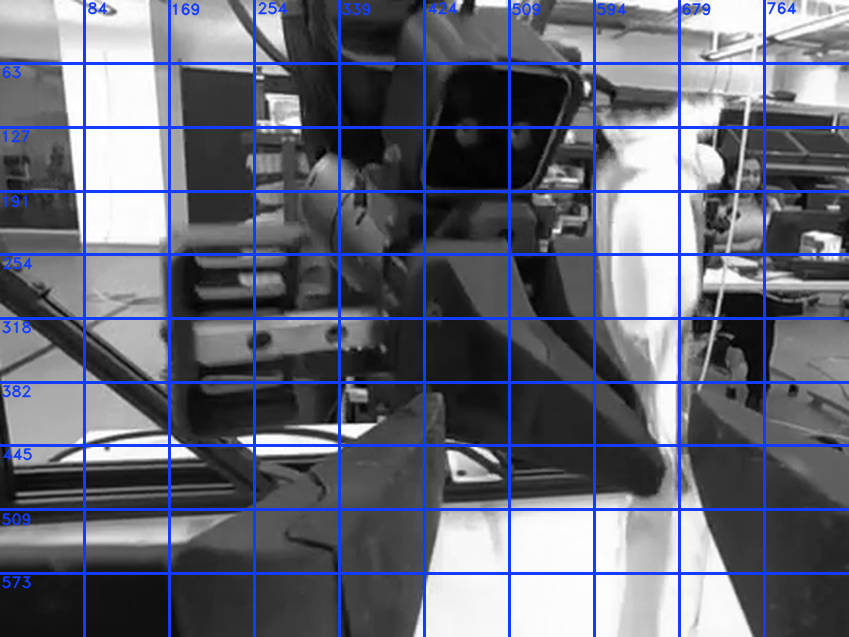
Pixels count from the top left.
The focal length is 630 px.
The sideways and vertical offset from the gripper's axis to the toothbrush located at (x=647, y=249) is 0.017 metres to the right and 0.024 metres up.
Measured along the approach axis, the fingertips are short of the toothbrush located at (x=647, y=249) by 0.023 metres.
